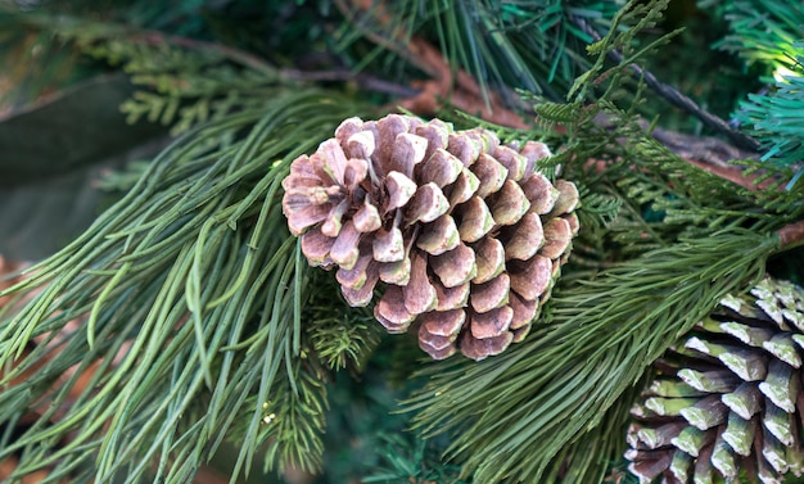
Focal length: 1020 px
How wide is the pine cone located at 434,227, so I know how far to open the claw (centimeters)? Just the number.
6
